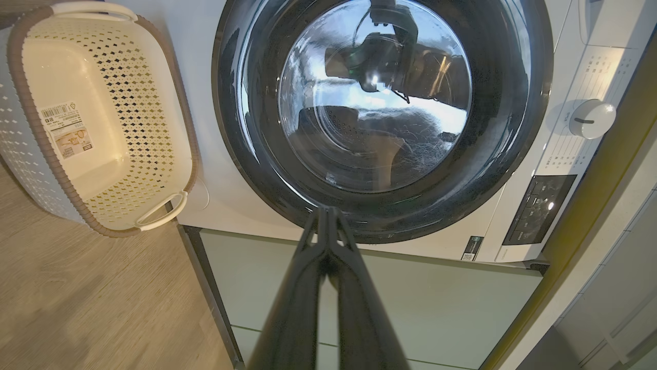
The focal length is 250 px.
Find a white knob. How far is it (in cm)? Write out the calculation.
Position in the image: (594, 116)
Opposite edges: (586, 138), (599, 100)
Size in the image = √((599 - 586)² + (138 - 100)²) = 40 px
Actual size ≈ 5.3 cm
Depth = focal length · actual size / size in the image = 250 · 5.3 / 40 = 33.1 cm
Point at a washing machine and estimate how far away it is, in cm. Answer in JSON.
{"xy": [413, 112], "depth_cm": 39.6}
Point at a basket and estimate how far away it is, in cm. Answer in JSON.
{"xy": [99, 149], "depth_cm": 43.4}
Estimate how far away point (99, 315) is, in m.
0.46
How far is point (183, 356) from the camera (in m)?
0.71
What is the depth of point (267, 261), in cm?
61.0
